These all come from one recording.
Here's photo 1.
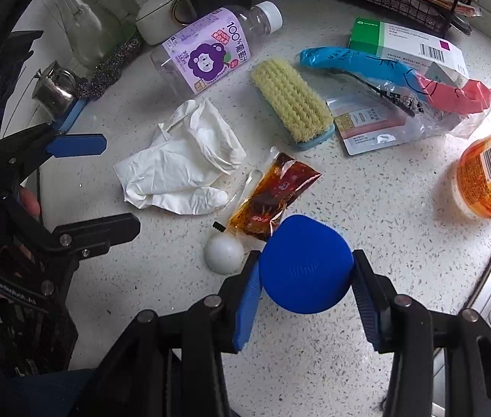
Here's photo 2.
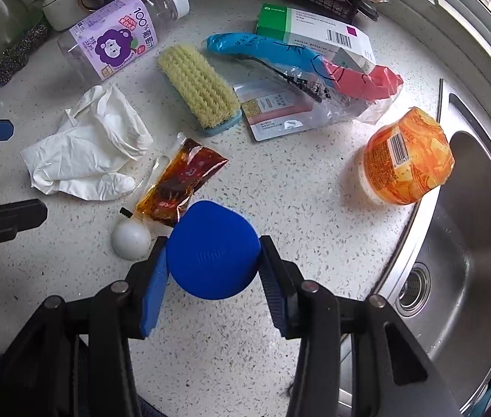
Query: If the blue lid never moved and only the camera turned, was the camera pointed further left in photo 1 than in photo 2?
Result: yes
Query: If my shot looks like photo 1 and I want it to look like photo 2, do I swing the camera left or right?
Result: right
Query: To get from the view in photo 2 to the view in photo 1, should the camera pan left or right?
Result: left
